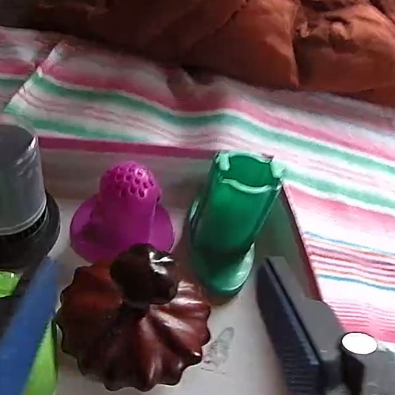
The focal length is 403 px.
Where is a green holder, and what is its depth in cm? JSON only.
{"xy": [230, 216], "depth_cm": 19.4}
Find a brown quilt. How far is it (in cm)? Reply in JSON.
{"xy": [291, 12], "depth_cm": 37.0}
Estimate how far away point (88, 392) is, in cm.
15.3
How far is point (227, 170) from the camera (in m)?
0.187
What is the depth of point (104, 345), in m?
0.141
